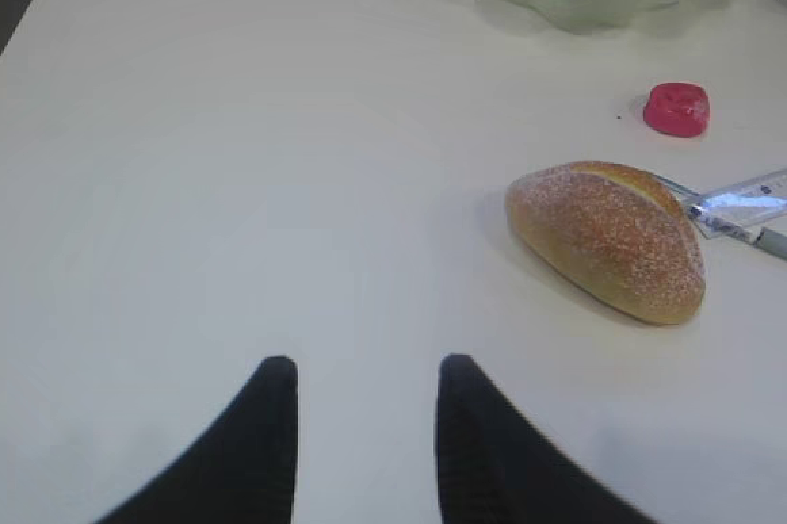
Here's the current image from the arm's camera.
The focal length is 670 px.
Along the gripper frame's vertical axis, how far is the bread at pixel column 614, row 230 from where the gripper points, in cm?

down by 5.1cm

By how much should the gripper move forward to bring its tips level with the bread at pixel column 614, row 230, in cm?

about 21.8cm

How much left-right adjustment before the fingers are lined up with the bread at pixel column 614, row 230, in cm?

right by 12.9cm

